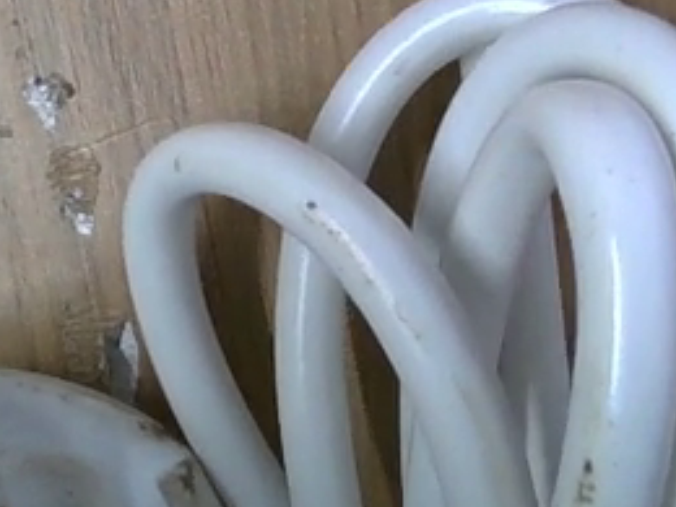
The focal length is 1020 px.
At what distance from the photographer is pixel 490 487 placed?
8.0 cm

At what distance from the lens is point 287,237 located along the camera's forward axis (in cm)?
9.9

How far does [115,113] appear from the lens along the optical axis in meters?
0.112

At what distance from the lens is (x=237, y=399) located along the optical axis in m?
0.111

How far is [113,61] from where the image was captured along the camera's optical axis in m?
0.110

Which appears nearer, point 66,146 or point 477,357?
point 477,357

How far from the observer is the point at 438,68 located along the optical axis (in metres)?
0.099

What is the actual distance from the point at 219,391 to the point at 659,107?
5.7 centimetres

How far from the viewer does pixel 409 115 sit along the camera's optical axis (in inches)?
4.23

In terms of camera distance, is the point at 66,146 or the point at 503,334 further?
the point at 66,146

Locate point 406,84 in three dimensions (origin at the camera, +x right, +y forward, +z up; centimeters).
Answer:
(0.7, 9.8, 1.6)

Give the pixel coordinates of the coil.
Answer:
(570, 388)

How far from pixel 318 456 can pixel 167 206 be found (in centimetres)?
2.9

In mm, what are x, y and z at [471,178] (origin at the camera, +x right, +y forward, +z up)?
(11, 85, 6)

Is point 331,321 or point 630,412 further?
point 331,321

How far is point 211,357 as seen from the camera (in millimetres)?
109

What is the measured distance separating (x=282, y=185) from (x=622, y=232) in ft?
0.093

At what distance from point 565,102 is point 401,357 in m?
0.023
